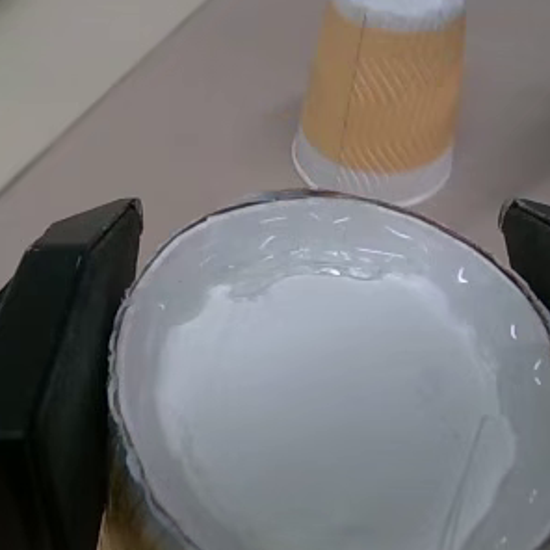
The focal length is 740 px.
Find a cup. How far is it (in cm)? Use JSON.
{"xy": [376, 134], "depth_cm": 29.0}
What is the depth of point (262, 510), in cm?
6.7
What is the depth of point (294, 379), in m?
0.077
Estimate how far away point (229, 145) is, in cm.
33.8
